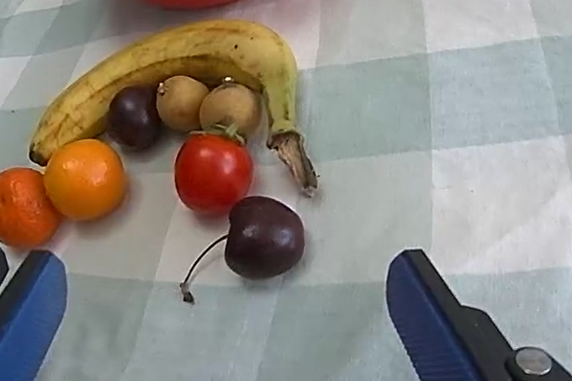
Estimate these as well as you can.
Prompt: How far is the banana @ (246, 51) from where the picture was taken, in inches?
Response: Around 8.8 in.

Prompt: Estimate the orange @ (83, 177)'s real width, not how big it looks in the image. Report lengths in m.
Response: Around 0.035 m.

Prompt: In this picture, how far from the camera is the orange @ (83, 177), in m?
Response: Around 0.212 m.

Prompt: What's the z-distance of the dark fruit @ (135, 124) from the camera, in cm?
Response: Around 23.5 cm.

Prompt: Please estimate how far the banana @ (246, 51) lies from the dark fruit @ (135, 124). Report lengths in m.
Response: Around 0.061 m.

